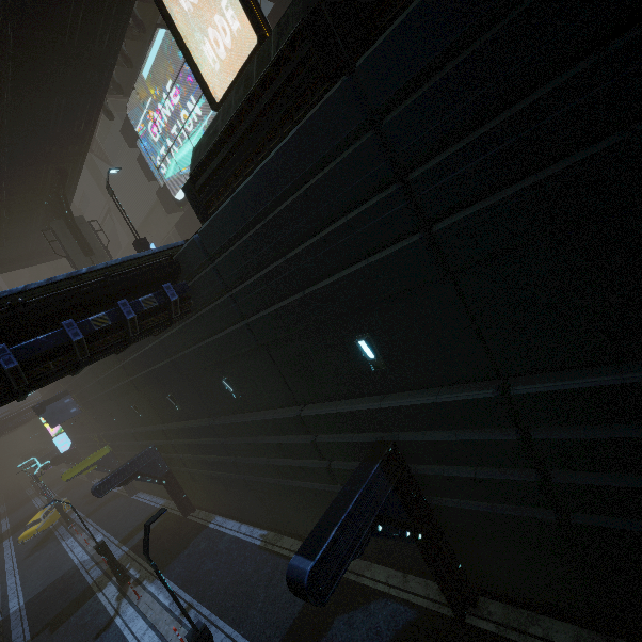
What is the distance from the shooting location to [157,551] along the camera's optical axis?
757 inches

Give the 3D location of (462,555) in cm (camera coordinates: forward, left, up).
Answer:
(889, -368, -608)

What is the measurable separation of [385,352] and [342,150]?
4.18 m

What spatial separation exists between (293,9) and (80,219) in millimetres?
25553

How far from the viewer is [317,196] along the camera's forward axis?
668 centimetres

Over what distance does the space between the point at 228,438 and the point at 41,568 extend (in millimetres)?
23470

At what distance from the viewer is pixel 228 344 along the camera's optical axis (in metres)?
11.0

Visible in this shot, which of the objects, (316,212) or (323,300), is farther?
(323,300)

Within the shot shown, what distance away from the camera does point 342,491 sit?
7.42 metres

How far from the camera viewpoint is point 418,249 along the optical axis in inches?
232

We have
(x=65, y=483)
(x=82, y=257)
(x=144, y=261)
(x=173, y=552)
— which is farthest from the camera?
(x=65, y=483)

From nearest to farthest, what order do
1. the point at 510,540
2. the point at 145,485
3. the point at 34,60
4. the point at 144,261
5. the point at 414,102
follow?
1. the point at 414,102
2. the point at 510,540
3. the point at 144,261
4. the point at 34,60
5. the point at 145,485

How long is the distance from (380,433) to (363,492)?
186 cm

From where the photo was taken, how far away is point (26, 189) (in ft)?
74.5

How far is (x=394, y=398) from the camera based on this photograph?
314 inches

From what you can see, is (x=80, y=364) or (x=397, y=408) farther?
(x=80, y=364)

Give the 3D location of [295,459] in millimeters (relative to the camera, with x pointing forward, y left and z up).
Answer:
(11506, 824, -4620)

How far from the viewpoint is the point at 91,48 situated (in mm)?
15621

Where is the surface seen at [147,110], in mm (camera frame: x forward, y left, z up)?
(24520, 12409, 15132)

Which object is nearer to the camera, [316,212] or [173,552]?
[316,212]

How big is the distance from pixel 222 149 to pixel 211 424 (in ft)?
35.9

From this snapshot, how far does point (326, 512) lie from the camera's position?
704 cm

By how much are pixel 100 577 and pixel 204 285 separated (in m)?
20.3
